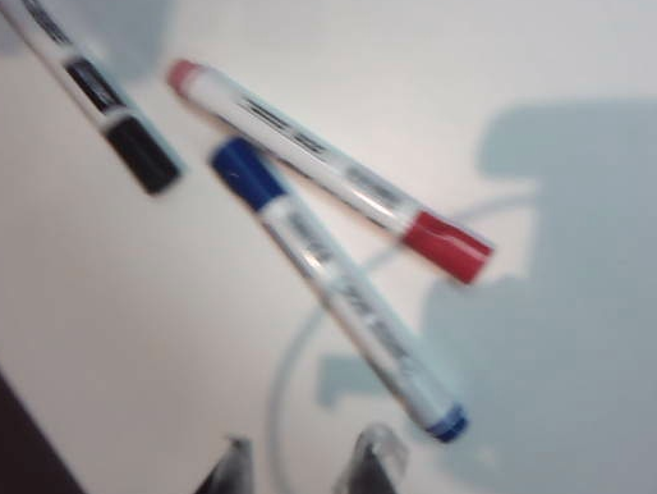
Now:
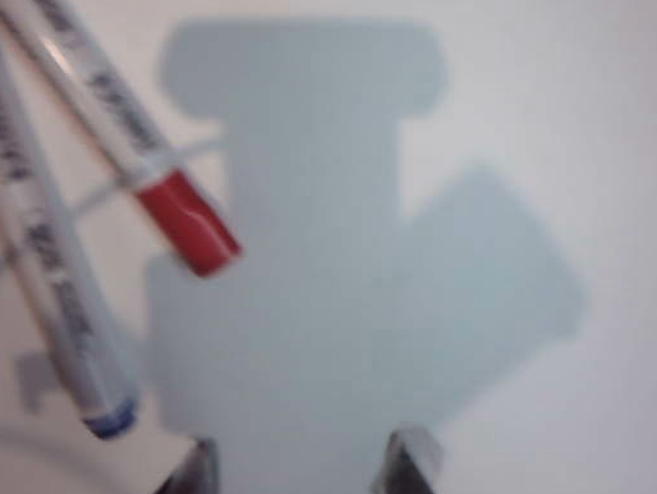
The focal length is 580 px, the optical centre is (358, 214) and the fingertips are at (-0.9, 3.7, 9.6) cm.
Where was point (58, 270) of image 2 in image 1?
[370, 315]
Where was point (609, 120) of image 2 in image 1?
out of view
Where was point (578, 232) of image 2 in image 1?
out of view
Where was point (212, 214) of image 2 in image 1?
[458, 232]
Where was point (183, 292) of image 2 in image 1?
[459, 306]
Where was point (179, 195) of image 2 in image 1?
[429, 227]
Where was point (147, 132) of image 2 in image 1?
[393, 194]
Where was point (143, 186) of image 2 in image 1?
[401, 230]
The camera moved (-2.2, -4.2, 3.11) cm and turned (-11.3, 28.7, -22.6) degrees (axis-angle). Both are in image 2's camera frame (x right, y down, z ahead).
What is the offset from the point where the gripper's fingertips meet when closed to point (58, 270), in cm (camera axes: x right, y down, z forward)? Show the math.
In image 1: (370, 315)
Lens distortion: small
With the camera's turn undone = (370, 315) rotated by (11.3, -28.7, 22.6) degrees = (42, 140)
Parallax in y = 140 - 270 = -130 px
Pixels from centre = 140 - 214 = -74 px
Depth = (focal length * move down - pixels from centre * move ahead) / parallax = (580 * (-4.2) - (-74) * 3.11) / (-130) = (-2436 - (-230.14)) / (-130) = -2205.86 / (-130) = 17.0 cm
Right of the camera = (x - centre x) * depth / focal length = (58 - 358) * 17.0 / 580 = -8.8 cm
Down from the camera = (y - centre y) * depth / focal length = (270 - 214) * 17.0 / 580 = 1.6 cm
From the fingertips = (right, down, depth) - fingertips = (-8.8, 1.6, 17.0) - (-0.9, 3.7, 9.6) = (-7.9, -2.1, 7.4) cm
Between the fingers? no
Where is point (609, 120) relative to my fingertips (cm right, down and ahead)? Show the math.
In image 1: out of view, so can't triangulate
Depth ~ 21.3 cm
Right of the camera = (x - centre x) * depth / focal length = (609 - 358) * 21.3 / 580 = 9.2 cm
Down from the camera = (y - centre y) * depth / focal length = (120 - 214) * 21.3 / 580 = -3.5 cm
From the fingertips = (right, down, depth) - fingertips = (9.2, -3.5, 21.3) - (-0.9, 3.7, 9.6) = (10.1, -7.2, 11.7) cm
Between the fingers? no
